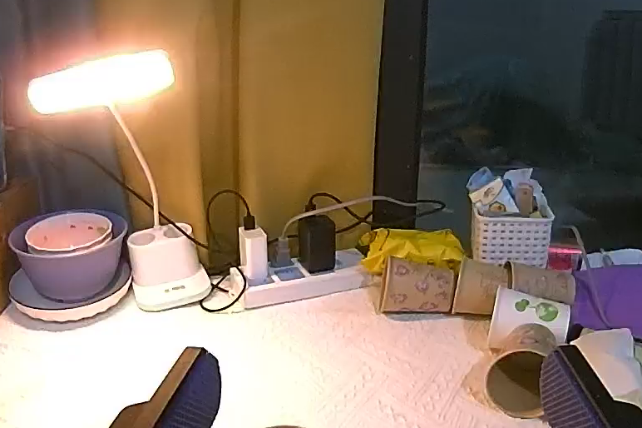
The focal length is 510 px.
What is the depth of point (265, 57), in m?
0.64
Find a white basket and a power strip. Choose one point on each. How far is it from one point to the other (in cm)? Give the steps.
White basket: pixel (496, 237), depth: about 63.3 cm
Power strip: pixel (288, 283), depth: about 63.6 cm
Gap across the image: about 26.8 cm
Depth gap = 63.6 - 63.3 = 0.3 cm
Distance = sqrt(gap across the image^2 + depth gap^2) = sqrt(26.8^2 + 0.3^2) = 26.8 cm
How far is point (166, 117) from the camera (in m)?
0.61
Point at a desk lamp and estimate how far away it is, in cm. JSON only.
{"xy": [163, 260], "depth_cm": 61.8}
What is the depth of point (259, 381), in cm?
48.4
